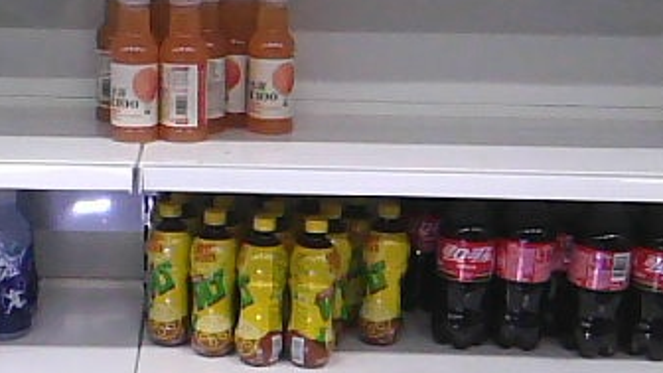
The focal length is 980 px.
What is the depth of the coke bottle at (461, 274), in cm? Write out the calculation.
Real size ≈ 5.9 cm
Opposite edges: (438, 272), (489, 277)
Size in pixels = √((489 - 438)² + (277 - 272)²) = 51 px
Depth = focal length · real size / size in pixels = 980 · 5.9 / 51 = 113.4 cm
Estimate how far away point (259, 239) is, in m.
1.101
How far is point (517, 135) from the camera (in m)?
1.174
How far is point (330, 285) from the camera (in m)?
1.097
